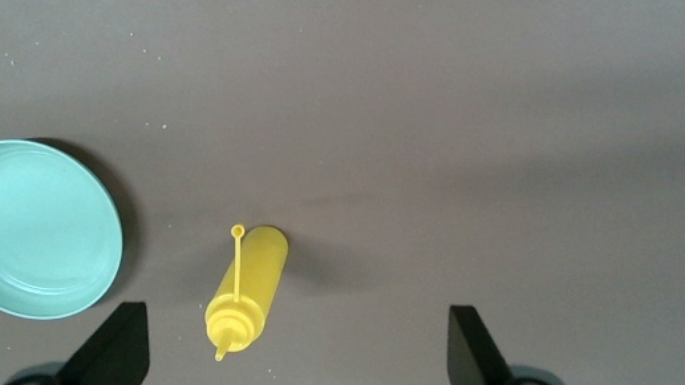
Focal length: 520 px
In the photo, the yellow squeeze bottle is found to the left of the gripper.
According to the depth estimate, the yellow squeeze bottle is 10.2 inches from the camera.
